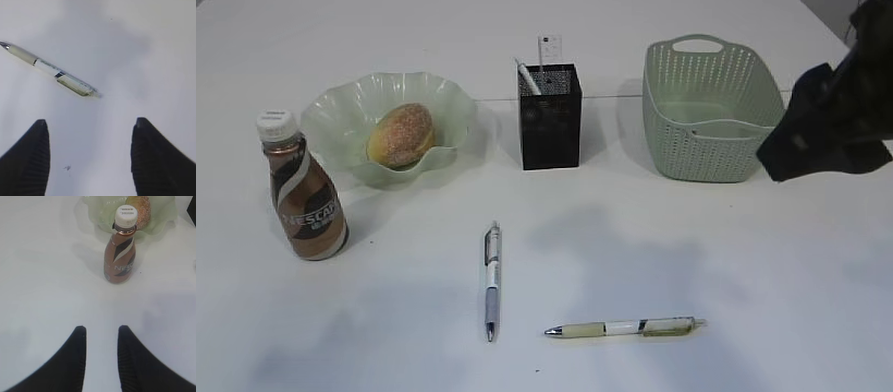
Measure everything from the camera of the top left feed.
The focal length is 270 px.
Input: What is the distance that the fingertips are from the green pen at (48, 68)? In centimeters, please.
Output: Distance is 23.7cm.
